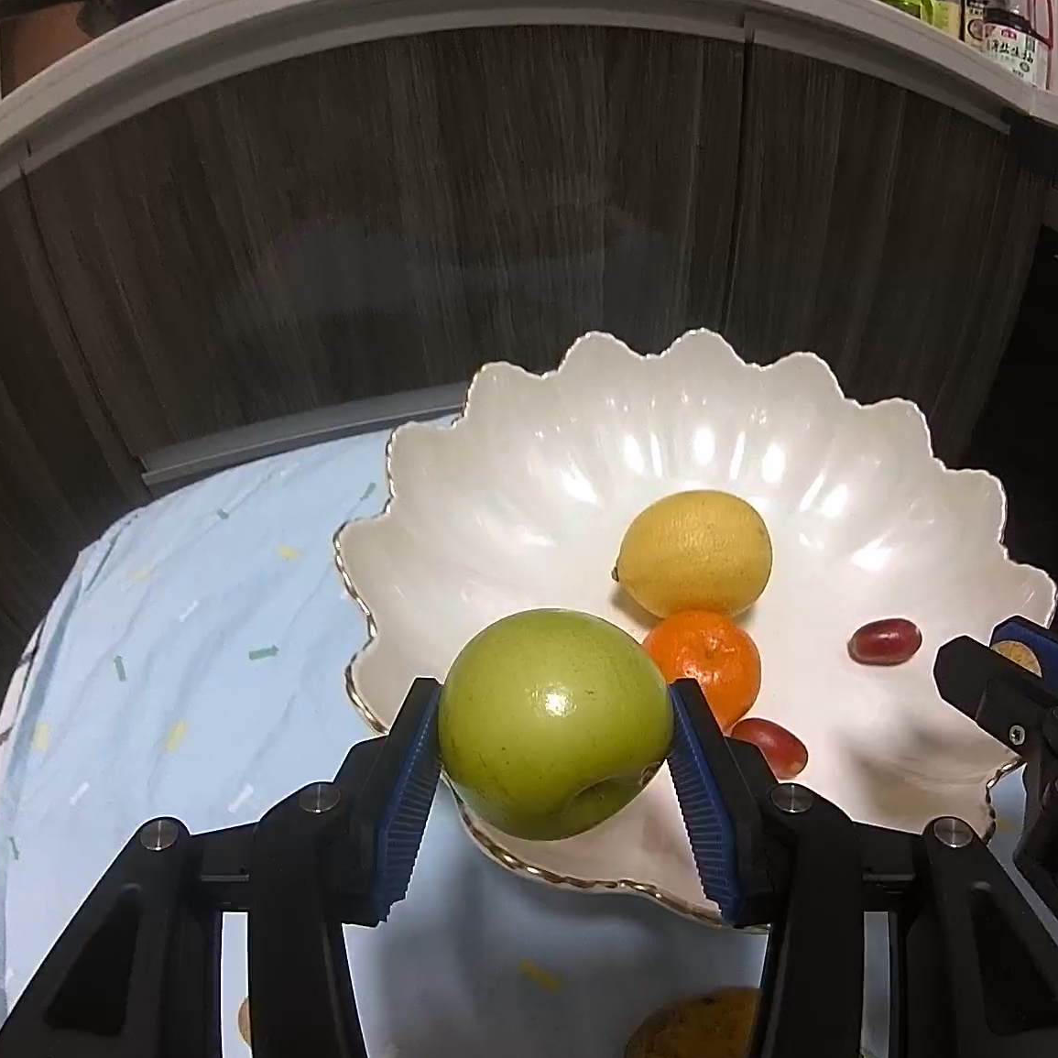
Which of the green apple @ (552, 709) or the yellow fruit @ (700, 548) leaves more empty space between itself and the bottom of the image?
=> the yellow fruit
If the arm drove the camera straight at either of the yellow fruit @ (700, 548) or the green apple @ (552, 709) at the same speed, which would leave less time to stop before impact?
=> the green apple
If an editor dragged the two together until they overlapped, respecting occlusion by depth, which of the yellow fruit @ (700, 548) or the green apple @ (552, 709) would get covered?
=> the yellow fruit
